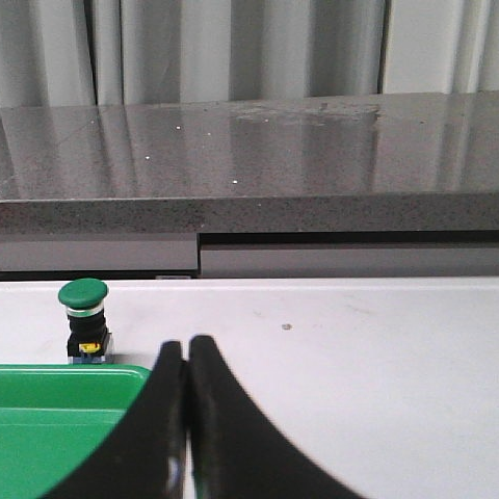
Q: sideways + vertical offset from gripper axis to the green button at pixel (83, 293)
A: Left by 8.1 cm, then down by 10.7 cm
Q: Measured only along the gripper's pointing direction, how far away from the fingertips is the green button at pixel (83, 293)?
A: Roughly 25.3 cm
